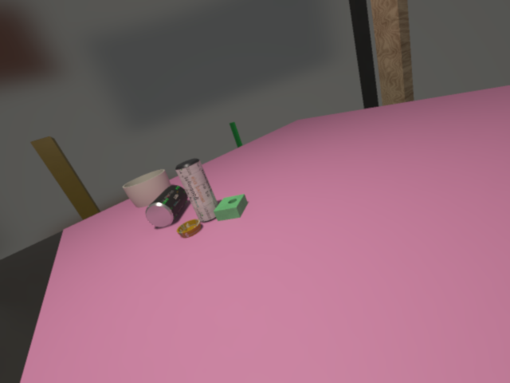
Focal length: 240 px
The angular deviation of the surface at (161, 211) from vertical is 1 degree.
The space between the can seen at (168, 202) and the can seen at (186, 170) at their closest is 2.4 inches.
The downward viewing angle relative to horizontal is 21 degrees.
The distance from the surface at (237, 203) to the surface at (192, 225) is 4.5 inches.
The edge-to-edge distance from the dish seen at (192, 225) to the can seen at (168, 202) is 2.2 inches.
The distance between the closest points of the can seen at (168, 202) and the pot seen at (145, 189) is 5.2 inches.
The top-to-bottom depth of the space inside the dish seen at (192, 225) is 0.5 inches.
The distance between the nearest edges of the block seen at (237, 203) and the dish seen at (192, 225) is 1.3 inches.
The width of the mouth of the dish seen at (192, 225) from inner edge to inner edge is 1.7 inches.
